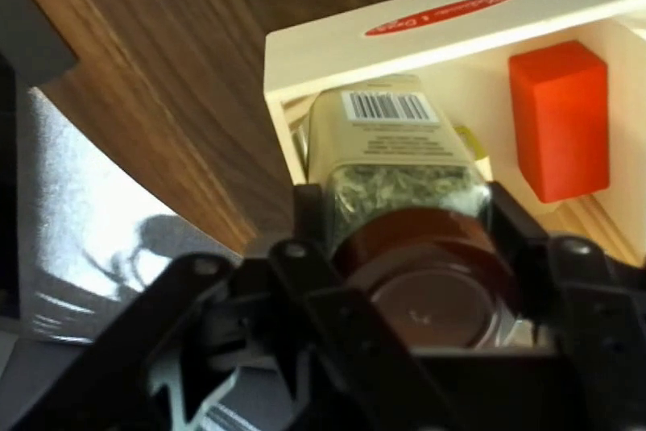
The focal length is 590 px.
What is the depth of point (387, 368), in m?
0.08
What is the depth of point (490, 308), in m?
0.13
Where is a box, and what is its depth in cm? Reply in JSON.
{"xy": [445, 33], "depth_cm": 20.0}
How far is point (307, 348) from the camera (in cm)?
9.9
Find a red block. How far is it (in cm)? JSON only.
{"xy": [556, 75], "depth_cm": 22.2}
